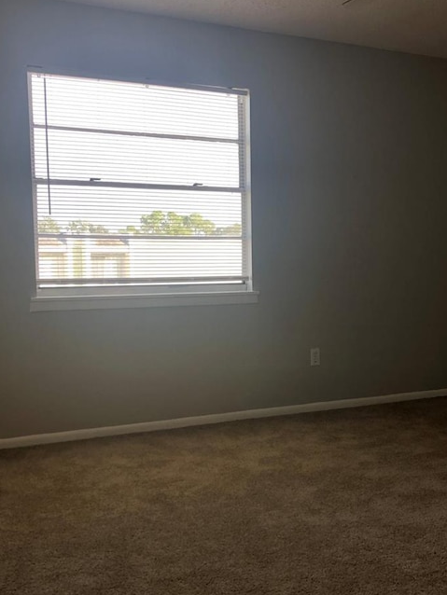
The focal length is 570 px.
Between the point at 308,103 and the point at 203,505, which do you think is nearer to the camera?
the point at 203,505

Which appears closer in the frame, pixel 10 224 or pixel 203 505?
pixel 203 505

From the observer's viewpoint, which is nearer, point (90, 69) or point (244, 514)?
point (244, 514)

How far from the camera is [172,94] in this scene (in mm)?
3589

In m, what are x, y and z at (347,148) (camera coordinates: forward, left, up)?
(4.00, -0.86, 1.03)

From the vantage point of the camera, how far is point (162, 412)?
140 inches

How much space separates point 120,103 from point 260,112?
0.90 m

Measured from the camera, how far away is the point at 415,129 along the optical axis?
13.8ft

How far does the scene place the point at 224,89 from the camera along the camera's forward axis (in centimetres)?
367

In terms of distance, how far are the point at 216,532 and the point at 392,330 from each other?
247cm

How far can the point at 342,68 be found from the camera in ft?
13.0

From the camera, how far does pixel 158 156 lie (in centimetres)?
355

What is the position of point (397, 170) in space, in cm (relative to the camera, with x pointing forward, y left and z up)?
(415, -126, 92)

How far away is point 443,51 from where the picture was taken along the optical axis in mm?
4121

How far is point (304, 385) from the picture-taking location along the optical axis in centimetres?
392

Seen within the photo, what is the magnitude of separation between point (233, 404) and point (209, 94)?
6.57 feet

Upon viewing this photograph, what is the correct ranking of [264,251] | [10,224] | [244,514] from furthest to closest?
[264,251], [10,224], [244,514]

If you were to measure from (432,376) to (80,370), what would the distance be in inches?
103

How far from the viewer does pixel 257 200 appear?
3751 mm

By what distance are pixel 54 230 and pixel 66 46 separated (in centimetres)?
104

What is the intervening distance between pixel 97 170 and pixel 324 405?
2.16m

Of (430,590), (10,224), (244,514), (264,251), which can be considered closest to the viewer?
(430,590)

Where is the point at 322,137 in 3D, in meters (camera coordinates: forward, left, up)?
(3.92, -0.67, 1.09)
